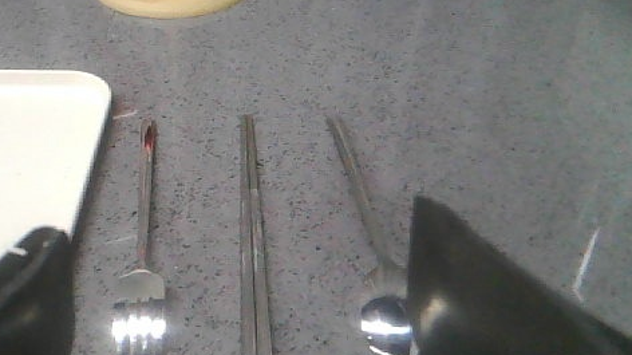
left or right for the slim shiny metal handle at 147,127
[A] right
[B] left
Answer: [B] left
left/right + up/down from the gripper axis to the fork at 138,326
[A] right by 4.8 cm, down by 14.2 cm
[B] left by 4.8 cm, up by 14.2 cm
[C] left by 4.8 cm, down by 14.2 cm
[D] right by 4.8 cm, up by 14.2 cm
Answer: [C] left by 4.8 cm, down by 14.2 cm
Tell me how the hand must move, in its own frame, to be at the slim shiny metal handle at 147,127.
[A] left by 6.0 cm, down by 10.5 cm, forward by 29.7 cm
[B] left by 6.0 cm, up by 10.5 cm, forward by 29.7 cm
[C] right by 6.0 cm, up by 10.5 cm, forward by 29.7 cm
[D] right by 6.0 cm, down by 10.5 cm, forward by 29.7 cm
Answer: [A] left by 6.0 cm, down by 10.5 cm, forward by 29.7 cm
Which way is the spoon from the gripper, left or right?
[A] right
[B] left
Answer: [A] right
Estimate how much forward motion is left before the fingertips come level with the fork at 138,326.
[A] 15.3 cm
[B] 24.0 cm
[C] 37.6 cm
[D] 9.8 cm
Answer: [A] 15.3 cm
